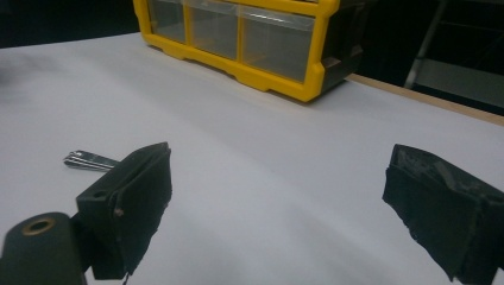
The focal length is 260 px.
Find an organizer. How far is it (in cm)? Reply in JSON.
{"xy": [281, 43], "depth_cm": 33.2}
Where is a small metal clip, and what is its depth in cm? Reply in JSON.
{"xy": [81, 159], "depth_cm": 21.8}
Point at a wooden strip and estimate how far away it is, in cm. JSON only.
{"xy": [451, 106], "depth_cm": 37.8}
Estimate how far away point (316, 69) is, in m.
0.306
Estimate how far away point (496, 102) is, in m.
1.296
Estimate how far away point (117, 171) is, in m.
0.072
